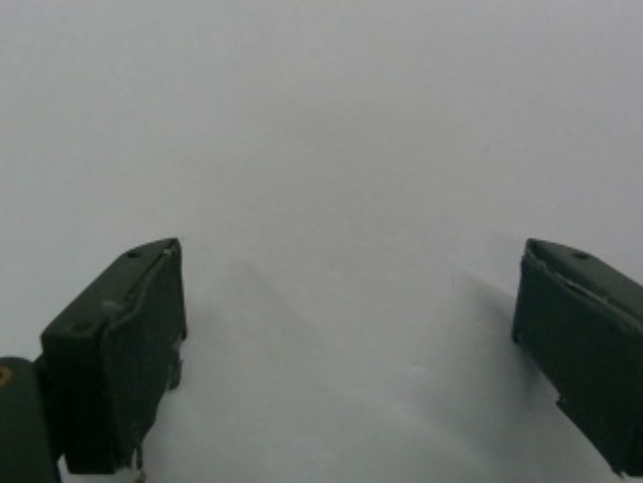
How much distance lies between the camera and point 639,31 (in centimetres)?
17.8

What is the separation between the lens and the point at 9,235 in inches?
4.81

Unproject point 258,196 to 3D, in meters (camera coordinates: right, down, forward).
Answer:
(-0.018, -0.013, 0.132)

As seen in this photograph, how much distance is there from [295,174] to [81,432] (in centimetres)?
9.0

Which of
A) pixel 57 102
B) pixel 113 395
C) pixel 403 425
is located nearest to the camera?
pixel 113 395

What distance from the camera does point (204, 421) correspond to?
0.339 feet

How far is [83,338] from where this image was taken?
0.060 meters

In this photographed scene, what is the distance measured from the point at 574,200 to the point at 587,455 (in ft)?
0.231

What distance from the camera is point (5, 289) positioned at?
0.115 metres

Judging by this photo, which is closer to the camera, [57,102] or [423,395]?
[423,395]

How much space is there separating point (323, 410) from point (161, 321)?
44mm

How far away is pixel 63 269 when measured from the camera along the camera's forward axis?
0.390 feet

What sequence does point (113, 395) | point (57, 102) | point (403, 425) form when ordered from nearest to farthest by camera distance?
point (113, 395) → point (403, 425) → point (57, 102)

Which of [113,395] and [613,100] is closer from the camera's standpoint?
[113,395]

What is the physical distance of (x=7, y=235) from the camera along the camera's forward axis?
4.81 inches

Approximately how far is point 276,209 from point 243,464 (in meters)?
0.065

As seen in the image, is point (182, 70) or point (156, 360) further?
point (182, 70)

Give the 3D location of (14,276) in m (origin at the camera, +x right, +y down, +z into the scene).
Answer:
(-0.078, 0.009, 0.117)

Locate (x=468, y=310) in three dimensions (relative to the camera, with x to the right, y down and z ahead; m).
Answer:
(0.037, 0.018, 0.120)

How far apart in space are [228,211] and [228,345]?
0.124 ft

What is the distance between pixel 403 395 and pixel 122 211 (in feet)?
0.288

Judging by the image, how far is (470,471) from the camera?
102 millimetres

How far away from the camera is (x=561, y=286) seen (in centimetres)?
8.2
